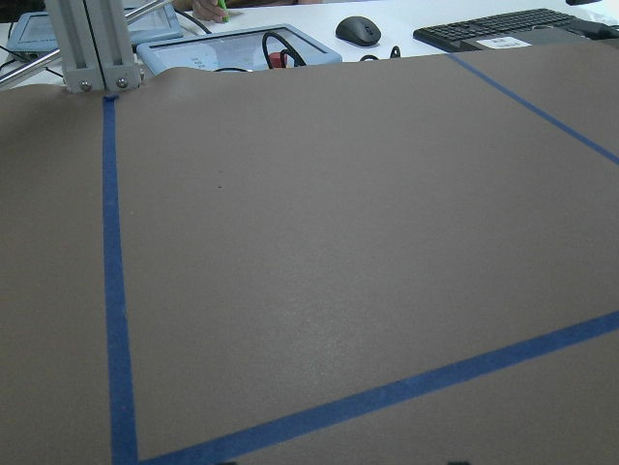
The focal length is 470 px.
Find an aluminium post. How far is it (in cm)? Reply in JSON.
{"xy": [92, 44], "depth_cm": 43.9}
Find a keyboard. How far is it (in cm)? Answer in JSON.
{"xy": [493, 24], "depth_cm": 86.9}
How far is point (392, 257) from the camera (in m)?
0.290
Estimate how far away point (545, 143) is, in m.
0.413
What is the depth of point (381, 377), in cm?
22.5
